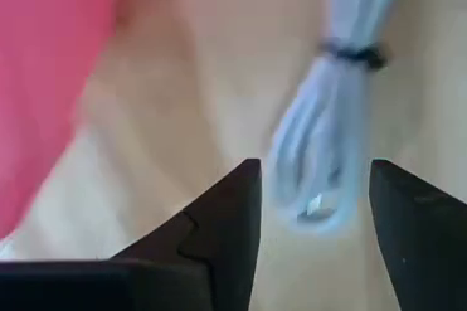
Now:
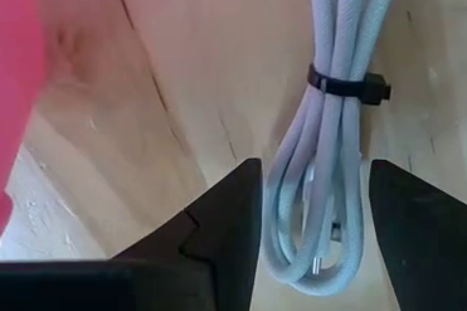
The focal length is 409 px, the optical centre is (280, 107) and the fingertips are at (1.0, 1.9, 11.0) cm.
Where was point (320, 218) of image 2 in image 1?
[318, 165]
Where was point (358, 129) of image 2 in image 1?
[362, 92]
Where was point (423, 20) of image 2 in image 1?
[419, 8]
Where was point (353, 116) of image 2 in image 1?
[358, 80]
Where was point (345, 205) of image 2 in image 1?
[344, 158]
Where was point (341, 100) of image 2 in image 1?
[350, 62]
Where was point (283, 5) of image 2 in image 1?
out of view
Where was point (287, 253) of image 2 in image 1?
[287, 194]
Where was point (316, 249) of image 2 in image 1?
[315, 189]
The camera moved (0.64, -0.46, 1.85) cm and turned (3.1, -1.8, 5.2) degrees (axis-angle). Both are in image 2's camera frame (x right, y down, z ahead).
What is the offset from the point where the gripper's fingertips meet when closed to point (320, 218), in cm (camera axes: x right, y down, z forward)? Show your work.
In image 1: (318, 165)
Lens distortion: small
Corrected for the turn = (318, 165) rotated by (-3.1, 1.8, -5.2) degrees = (338, 184)
Disparity in y = 184 - 218 = -34 px
Pixels from centre = 184 - 107 = 77 px
Depth = (focal length × move down - pixels from centre × move ahead) / disparity = (409 × (-0.46) - 77 × 1.85) / (-34) = (-188.14 - 142.45) / (-34) = -330.59 / (-34) = 9.7 cm
Right of the camera = (x - centre x) × depth / focal length = (320 - 280) × 9.7 / 409 = 0.9 cm
Down from the camera = (y - centre y) × depth / focal length = (218 - 107) × 9.7 / 409 = 2.6 cm
From the fingertips = (right, down, depth) - fingertips = (0.9, 2.6, 9.7) - (1.0, 1.9, 11.0) = (-0.1, 0.7, -1.3) cm
Between the fingers? yes
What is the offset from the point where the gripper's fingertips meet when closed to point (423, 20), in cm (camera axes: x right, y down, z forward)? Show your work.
In image 1: (419, 8)
Lens distortion: small
Corrected for the turn = (419, 8) rotated by (-3.1, 1.8, -5.2) degrees = (423, 17)
Disparity in y = 17 - 20 = -3 px, too small to triangulate
Depth by eye ≈ 9.7 cm
Right of the camera = (x - centre x) × depth / focal length = (423 - 280) × 9.7 / 409 = 3.4 cm
Down from the camera = (y - centre y) × depth / focal length = (20 - 107) × 9.7 / 409 = -2.1 cm
From the fingertips = (right, down, depth) - fingertips = (3.4, -2.1, 9.7) - (1.0, 1.9, 11.0) = (2.4, -4.0, -1.3) cm
Between the fingers? no
